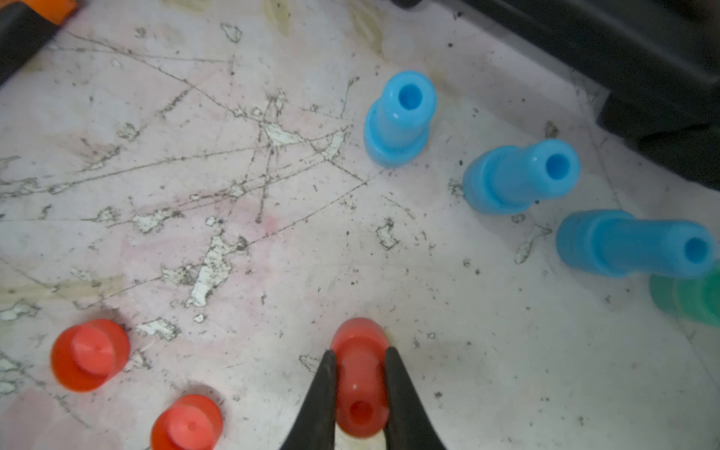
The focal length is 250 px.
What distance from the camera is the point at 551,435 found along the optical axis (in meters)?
0.115

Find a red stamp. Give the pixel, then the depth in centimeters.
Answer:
(360, 385), 7.8 centimeters

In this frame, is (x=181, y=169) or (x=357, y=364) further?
(x=181, y=169)

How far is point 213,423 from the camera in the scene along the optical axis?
0.107 metres

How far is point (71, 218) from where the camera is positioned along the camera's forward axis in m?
0.112

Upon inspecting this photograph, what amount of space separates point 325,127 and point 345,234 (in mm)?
46

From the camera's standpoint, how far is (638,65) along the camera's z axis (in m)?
0.081

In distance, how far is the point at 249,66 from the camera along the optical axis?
11.5 cm

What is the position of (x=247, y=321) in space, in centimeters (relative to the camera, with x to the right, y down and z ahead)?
(-4.9, 4.2, 11.3)

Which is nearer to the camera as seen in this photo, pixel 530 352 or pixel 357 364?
pixel 357 364

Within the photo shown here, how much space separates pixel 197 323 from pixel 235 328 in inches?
0.67

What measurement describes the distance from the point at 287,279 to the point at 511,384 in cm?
11.1

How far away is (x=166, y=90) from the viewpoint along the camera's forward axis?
0.114m

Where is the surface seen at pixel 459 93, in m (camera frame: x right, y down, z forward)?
(0.047, -0.054, 0.116)

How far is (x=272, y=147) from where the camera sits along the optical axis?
0.375 feet

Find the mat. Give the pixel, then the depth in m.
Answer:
[272, 272], 0.114 m

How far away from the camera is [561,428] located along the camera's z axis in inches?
4.53

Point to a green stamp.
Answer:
(689, 295)
